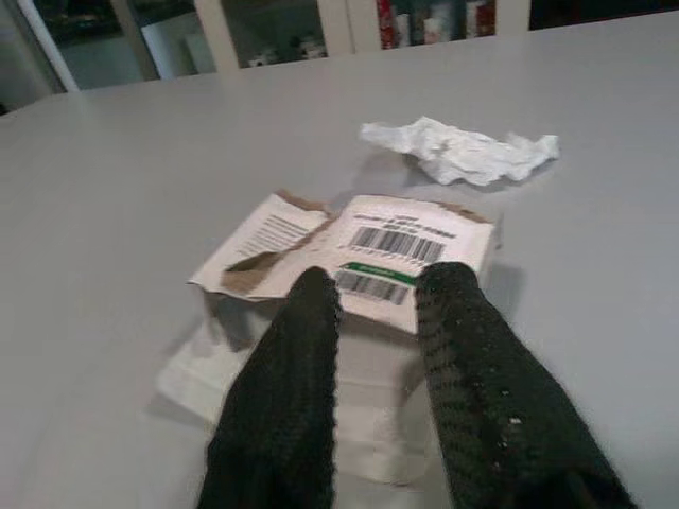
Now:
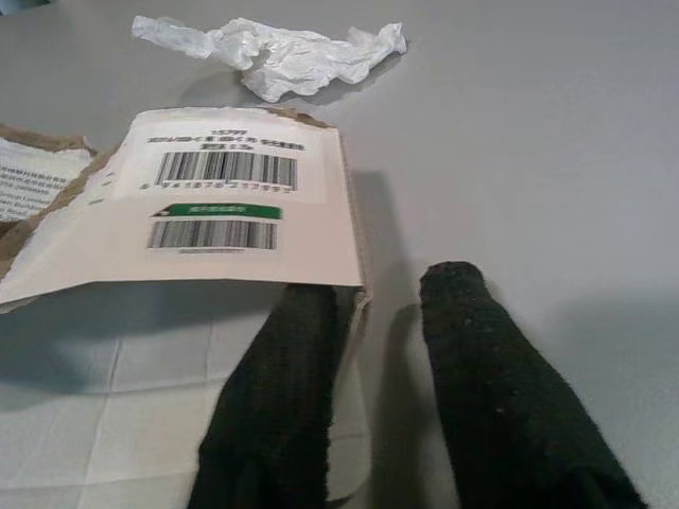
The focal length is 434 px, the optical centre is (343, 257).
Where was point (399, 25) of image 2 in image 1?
[556, 137]
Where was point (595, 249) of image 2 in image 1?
out of view
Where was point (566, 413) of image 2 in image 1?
on the gripper
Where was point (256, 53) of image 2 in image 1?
[437, 147]
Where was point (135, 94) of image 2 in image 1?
[325, 161]
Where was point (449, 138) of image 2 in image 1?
[603, 236]
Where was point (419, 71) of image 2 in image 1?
[572, 177]
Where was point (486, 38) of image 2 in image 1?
[631, 157]
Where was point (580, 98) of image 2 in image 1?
out of view
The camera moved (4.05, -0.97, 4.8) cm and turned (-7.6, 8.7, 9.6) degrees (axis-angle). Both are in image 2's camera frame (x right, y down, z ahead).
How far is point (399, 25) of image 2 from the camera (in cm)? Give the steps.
Same point in image 1: (556, 137)
Lens distortion: small
With the camera's turn undone = (556, 137) rotated by (7.6, -8.7, -9.6) degrees = (461, 53)
Shift in x = 461 - 399 = 62 px
Pixels from centre = 461 - 343 = 118 px
Depth = (focal length * move right - pixels from centre * move ahead) / shift = (434 * 4.05 - 118 * 4.8) / 62 = (1757.7 - 566.4) / 62 = 1191.3 / 62 = 19.2 cm
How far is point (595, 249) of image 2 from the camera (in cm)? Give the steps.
Same point in image 1: out of view, so can't triangulate
Estimated depth ≈ 10.0 cm
